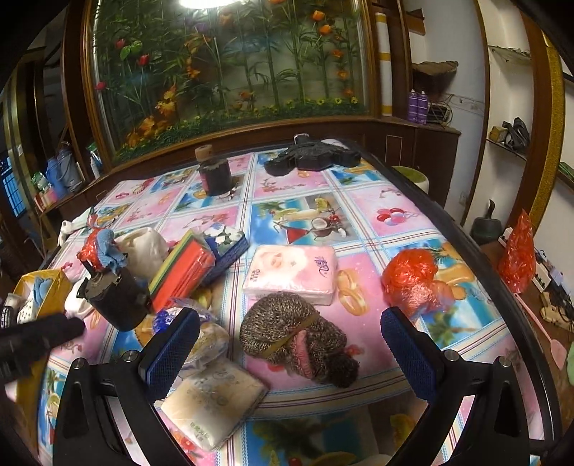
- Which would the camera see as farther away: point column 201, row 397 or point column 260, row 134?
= point column 260, row 134
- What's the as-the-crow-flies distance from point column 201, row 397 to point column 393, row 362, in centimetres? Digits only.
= 13.9
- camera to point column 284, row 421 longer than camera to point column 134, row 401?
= yes
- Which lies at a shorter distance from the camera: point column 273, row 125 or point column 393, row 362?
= point column 393, row 362
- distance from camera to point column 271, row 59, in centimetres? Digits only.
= 93.2
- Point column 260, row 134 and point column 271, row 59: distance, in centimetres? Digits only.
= 49.3
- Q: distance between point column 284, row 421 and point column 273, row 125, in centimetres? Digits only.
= 126.0
